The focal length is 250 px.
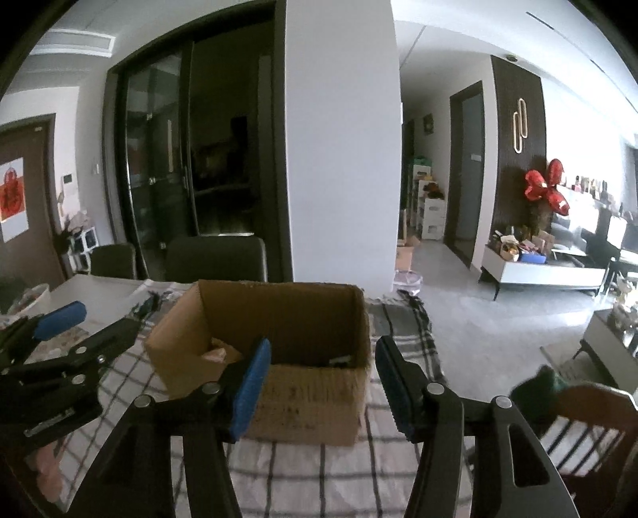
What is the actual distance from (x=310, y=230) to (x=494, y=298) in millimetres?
1713

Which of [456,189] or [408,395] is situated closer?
[408,395]

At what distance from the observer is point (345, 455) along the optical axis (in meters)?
0.236

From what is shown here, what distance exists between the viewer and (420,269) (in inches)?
94.10

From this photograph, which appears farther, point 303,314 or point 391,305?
point 391,305

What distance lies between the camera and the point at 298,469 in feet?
0.715

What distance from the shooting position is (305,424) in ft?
0.731

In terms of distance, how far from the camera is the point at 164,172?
1351 millimetres

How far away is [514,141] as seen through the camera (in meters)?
1.458

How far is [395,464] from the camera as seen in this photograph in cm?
21.7

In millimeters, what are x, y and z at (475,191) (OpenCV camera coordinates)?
(1709, -926, 2256)

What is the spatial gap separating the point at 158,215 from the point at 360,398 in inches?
74.79

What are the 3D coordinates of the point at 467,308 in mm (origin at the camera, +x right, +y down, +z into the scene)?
(1164, 273, 1722)

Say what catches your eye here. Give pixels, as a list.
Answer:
- wooden chair (590, 421)

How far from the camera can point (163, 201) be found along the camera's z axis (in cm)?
145.0

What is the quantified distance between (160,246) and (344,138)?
5.036ft

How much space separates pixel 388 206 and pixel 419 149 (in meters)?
3.532

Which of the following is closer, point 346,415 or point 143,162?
point 346,415
